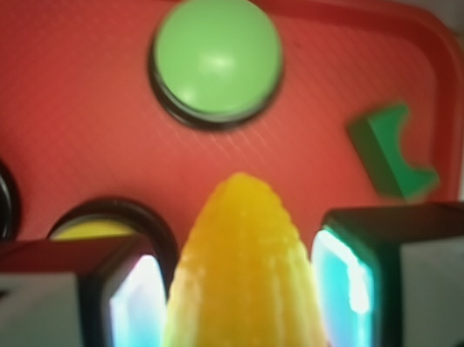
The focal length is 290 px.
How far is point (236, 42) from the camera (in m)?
0.16
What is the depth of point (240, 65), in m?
0.16
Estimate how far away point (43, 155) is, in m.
0.18
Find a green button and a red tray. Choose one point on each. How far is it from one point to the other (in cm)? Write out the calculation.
Green button: at (217, 53), depth ~ 15.5 cm
Red tray: at (65, 107), depth ~ 18.2 cm
Gap across the image ~ 10.3 cm
Depth gap = 18.2 - 15.5 = 2.7 cm
Straight-line distance = sqrt(gap across the image**2 + depth gap**2) = sqrt(10.3**2 + 2.7**2) = 10.6 cm
